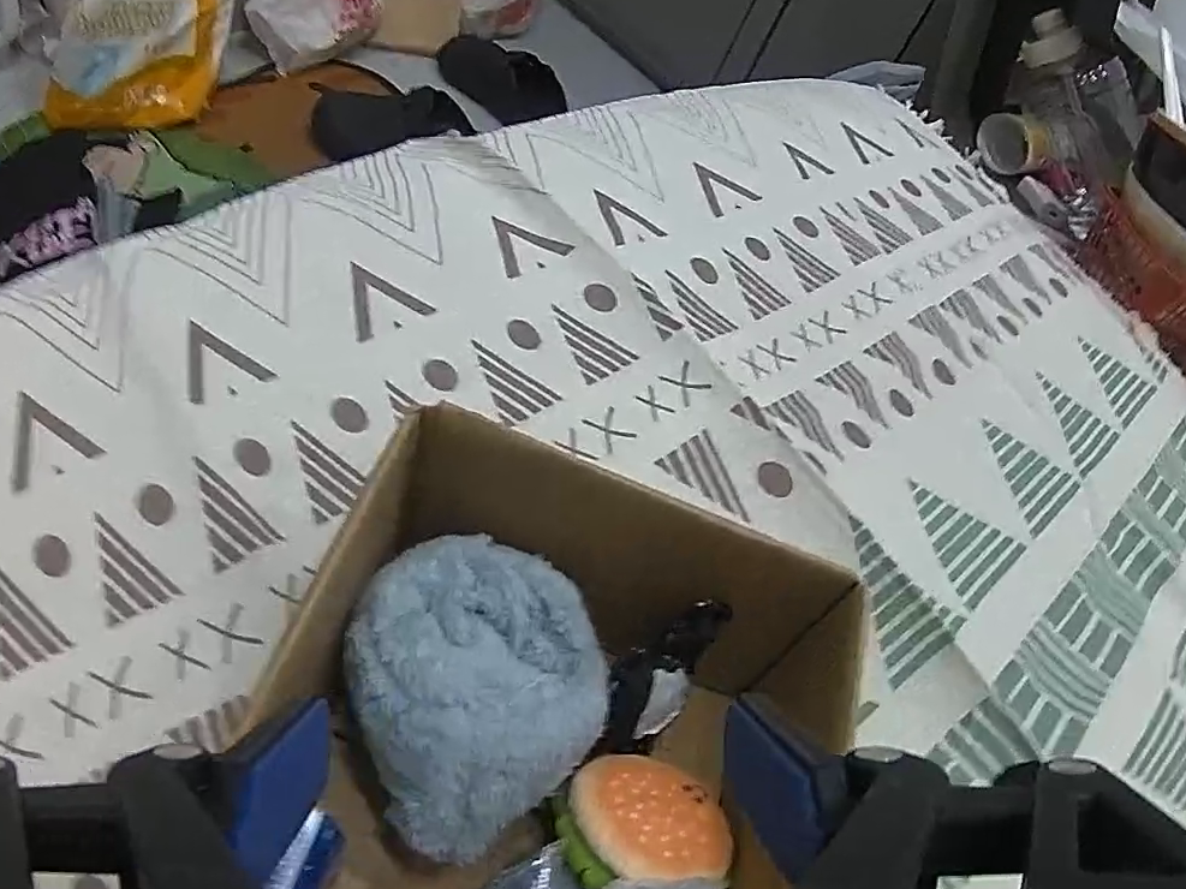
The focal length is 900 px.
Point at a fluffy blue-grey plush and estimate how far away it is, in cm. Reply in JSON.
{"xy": [476, 669], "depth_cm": 24.4}
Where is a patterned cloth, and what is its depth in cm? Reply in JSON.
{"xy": [42, 534], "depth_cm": 30.2}
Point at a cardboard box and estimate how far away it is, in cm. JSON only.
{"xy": [643, 555], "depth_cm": 28.0}
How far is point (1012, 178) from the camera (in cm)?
73.6
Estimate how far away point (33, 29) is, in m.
1.039
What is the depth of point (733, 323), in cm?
45.4
